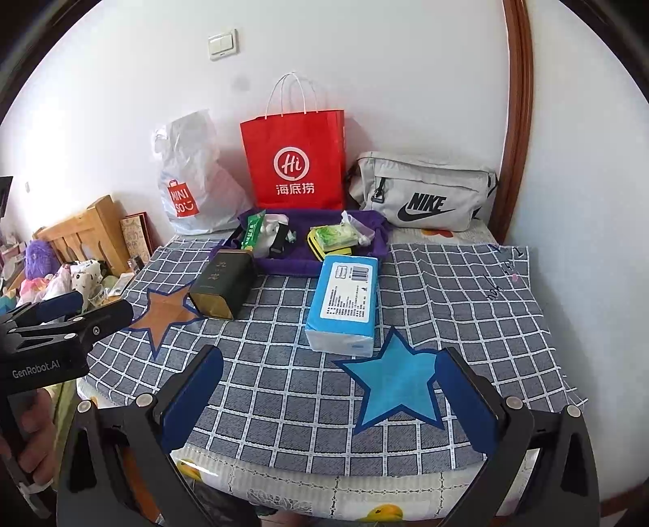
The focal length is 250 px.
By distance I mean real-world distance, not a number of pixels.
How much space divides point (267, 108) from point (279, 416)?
2.272ft

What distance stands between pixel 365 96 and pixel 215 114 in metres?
0.42

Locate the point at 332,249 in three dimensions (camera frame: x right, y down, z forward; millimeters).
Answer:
(6, -51, 481)

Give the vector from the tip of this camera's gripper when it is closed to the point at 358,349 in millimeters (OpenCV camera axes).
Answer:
(38, 63, 198)

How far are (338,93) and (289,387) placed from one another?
653 mm

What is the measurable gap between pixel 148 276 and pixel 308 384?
0.48 meters

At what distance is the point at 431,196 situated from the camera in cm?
52.9

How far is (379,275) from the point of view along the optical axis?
46.5cm

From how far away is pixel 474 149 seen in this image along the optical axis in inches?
22.12

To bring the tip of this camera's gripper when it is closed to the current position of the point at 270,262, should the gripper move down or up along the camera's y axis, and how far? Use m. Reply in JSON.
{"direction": "up", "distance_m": 0.062}

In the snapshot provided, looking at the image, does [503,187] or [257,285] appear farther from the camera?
[503,187]

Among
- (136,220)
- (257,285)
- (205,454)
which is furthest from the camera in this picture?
(136,220)

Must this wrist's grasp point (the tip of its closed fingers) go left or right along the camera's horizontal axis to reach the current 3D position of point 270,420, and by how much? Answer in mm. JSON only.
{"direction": "left", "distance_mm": 77}

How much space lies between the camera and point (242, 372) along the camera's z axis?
1.063ft

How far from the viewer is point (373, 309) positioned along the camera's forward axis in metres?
0.34

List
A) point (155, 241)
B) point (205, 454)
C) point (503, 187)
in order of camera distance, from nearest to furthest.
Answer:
point (205, 454) < point (503, 187) < point (155, 241)

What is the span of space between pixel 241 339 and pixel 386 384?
0.751ft

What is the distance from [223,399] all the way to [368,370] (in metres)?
0.20

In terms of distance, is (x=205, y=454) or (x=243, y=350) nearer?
(x=205, y=454)

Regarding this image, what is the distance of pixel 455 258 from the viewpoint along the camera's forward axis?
49.4cm

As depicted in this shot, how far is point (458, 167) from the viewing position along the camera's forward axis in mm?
499

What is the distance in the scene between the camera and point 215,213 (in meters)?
0.57

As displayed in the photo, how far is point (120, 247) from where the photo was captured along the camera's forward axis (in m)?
0.79

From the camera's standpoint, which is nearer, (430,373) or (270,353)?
(430,373)

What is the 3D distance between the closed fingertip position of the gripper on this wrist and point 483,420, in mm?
85

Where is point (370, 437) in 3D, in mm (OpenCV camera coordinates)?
(47, 190, 247)

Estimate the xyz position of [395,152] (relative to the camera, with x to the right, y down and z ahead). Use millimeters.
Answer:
(180, -339, 607)
